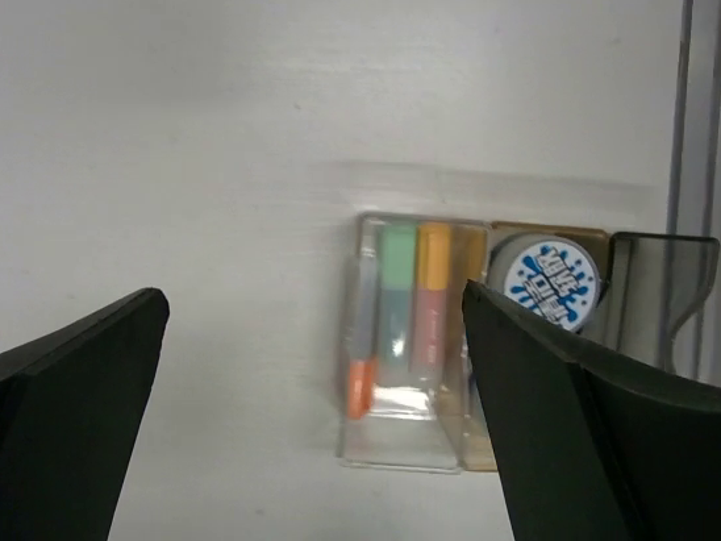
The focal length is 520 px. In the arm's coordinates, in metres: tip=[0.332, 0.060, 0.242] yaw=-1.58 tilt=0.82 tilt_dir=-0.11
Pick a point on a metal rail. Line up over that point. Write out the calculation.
Metal rail: pixel (684, 67)
Spot straight below the gripper: (293, 238)
Offset right in the image ≈ 0.299 m
Offset up in the image ≈ 0.125 m
Image right, in the arm's axes = (cos(yaw), sin(yaw)) = (cos(-1.58), sin(-1.58)) = (-0.009, -1.000)
Image up, in the arm's axes = (-sin(yaw), cos(yaw)) = (1.000, -0.009)
Move = offset right · image right + offset up · image up = 0.299 · (-0.009, -1.000) + 0.125 · (1.000, -0.009) = (0.122, -0.300) m
Goal = tip + move = (0.332, 0.060) + (0.122, -0.300) = (0.454, -0.240) m
Length of the move = √(0.122² + (-0.300)²) = 0.324 m
Lined up to begin with (within 0.02 m)? 0.324 ≥ 0.02, so no
